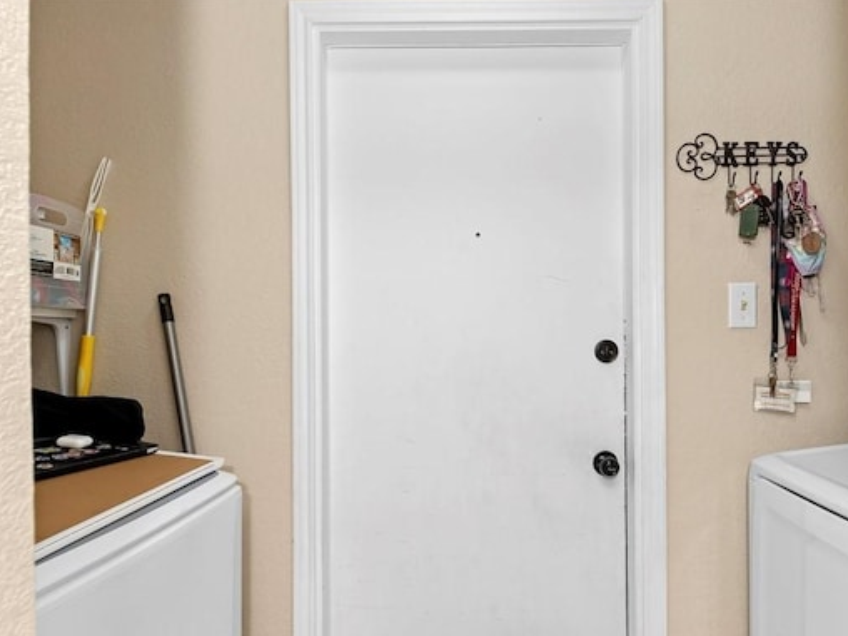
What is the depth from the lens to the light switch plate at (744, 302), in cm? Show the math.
Opposite edges: (742, 282), (742, 328)
Actual size across the line of sight: about 11.3 cm
Apparent size = 328 - 282 = 46 px
Focal length: about 580 px
Distance from the camera = focal length * actual size / apparent size = 580 * 11.3 / 46 = 142.5 cm
